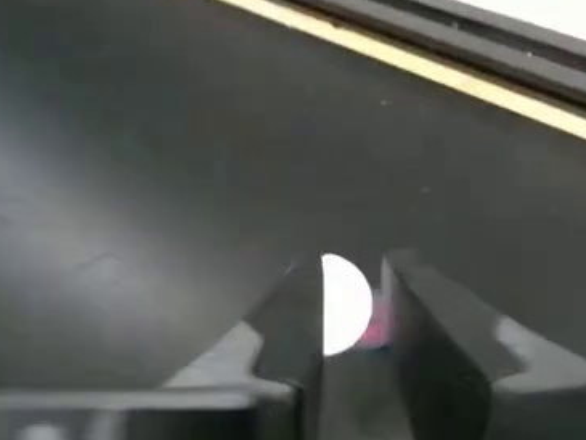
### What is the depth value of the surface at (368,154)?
About 9.1 inches.

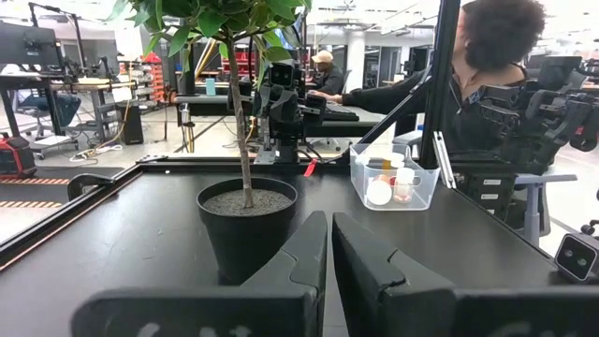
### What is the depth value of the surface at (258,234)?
About 13.8 inches.

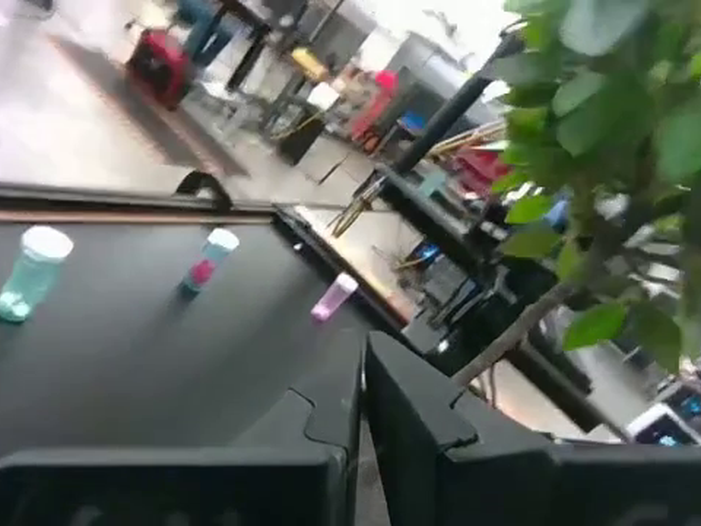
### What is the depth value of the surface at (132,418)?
About 12.5 inches.

